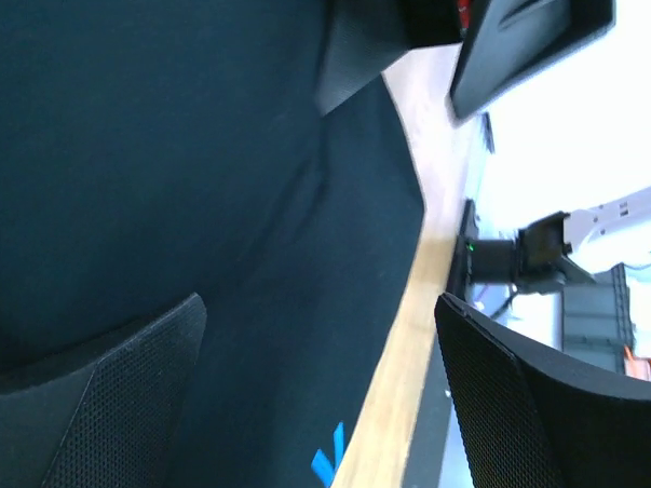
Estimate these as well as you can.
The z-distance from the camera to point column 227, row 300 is 6.5 in.
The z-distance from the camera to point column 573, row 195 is 33.9 in.
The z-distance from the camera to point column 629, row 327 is 85.5 in.
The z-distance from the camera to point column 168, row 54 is 5.6 in.
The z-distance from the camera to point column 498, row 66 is 6.5 in.
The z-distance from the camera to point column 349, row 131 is 9.8 in.
